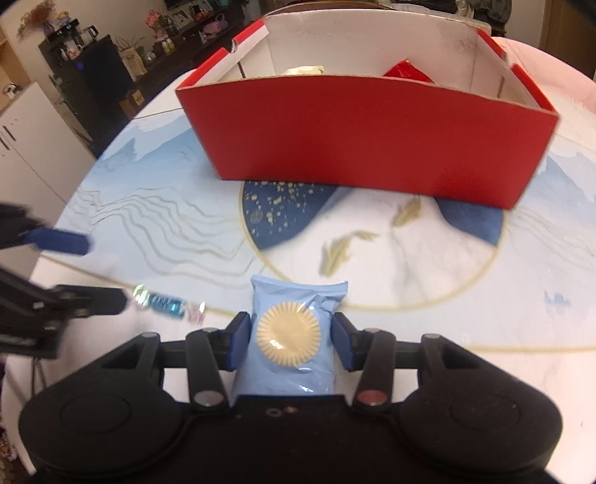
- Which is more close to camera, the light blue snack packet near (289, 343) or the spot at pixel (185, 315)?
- the light blue snack packet near (289, 343)
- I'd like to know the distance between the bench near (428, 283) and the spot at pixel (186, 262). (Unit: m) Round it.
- roughly 0.19 metres
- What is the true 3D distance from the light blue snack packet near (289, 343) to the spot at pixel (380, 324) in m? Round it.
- roughly 0.07 metres
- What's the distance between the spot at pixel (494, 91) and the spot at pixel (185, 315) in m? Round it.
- roughly 0.36 metres
